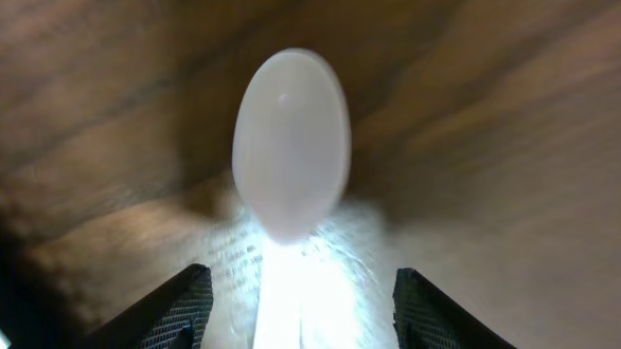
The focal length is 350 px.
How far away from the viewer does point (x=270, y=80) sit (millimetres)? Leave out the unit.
98

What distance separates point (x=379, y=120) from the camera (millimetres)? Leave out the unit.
103

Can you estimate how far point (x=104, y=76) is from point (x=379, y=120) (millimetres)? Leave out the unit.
83

